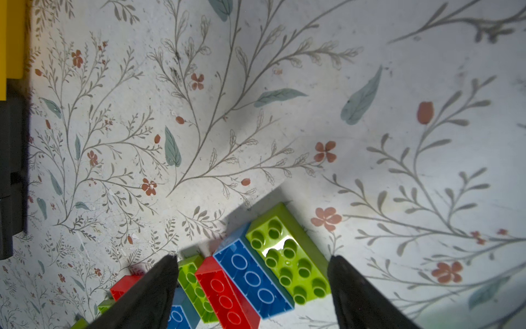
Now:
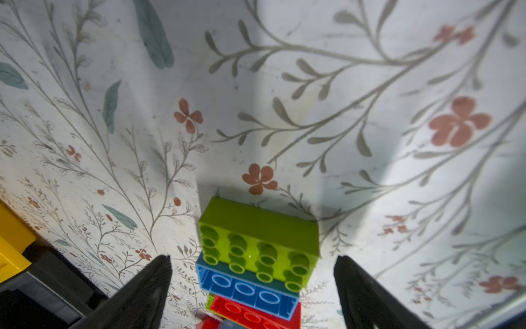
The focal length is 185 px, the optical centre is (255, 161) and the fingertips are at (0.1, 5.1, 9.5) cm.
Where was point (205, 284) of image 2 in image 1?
[219, 256]
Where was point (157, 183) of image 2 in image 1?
[246, 159]
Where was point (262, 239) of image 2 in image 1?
[309, 257]
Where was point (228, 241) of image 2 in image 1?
[283, 242]
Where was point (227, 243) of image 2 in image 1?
[282, 243]
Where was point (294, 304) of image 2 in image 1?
[283, 311]
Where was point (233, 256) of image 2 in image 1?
[279, 254]
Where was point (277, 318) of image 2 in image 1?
[253, 313]
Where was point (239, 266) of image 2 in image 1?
[275, 262]
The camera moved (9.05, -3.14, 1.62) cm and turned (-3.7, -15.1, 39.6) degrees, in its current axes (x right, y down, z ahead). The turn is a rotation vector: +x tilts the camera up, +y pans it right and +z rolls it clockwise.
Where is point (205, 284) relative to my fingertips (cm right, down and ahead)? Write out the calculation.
In image 1: (219, 256)
Lens distortion: small
With the camera's turn undone = (219, 256) rotated by (3.7, 15.1, -39.6) degrees = (329, 229)
Parallax in x = 329 − 205 = 124 px
Pixels from centre = 329 − 255 = 74 px
Depth = (focal length × move right − pixels from centre × move ahead) / parallax = (185 × 9.05 − 74 × 1.62) / 124 = (1674.25 − 119.88) / 124 = 1554.37 / 124 = 12.5 cm
Right of the camera ≈ -3.4 cm
Down from the camera ≈ 7.8 cm
Offset = (right, down, depth) − fingertips = (-3.4, 7.8, 12.5) − (0.1, 5.1, 9.5) = (-3.5, 2.7, 3.0) cm
Between the fingers? no
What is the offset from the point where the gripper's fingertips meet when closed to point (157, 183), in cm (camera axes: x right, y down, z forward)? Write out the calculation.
In image 1: (246, 159)
Lens distortion: small
With the camera's turn undone = (246, 159) rotated by (3.7, 15.1, -39.6) degrees = (288, 138)
Parallax in x = 288 − 157 = 131 px
Pixels from centre = 288 − 255 = 33 px
Depth = (focal length × move right − pixels from centre × move ahead) / parallax = (185 × 9.05 − 33 × 1.62) / 131 = (1674.25 − 53.46) / 131 = 1620.79 / 131 = 12.4 cm
Right of the camera = (x − centre x) × depth / focal length = (157 − 255) × 12.4 / 185 = -6.6 cm
Down from the camera = (y − centre y) × depth / focal length = (183 − 161) × 12.4 / 185 = 1.5 cm
Offset = (right, down, depth) − fingertips = (-6.6, 1.5, 12.4) − (0.1, 5.1, 9.5) = (-6.7, -3.6, 2.9) cm
Between the fingers? no
